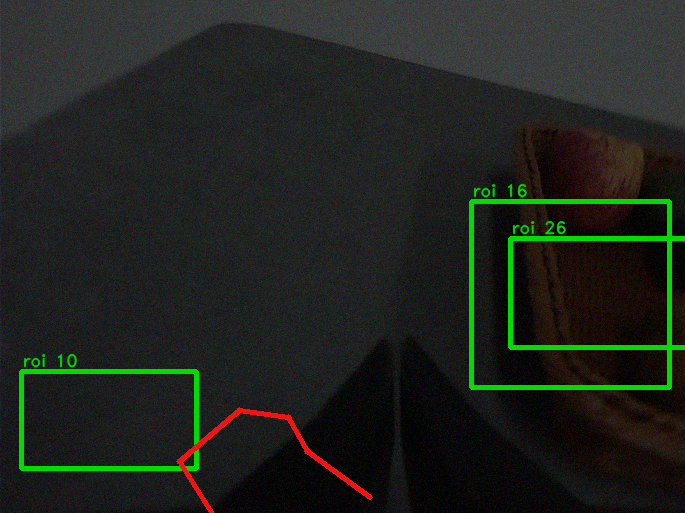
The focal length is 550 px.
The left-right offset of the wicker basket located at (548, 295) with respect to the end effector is 7 cm right.
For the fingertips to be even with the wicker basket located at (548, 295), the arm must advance 12 cm.
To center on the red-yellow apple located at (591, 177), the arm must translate right.
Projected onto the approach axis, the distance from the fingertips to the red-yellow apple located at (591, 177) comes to 25 cm.
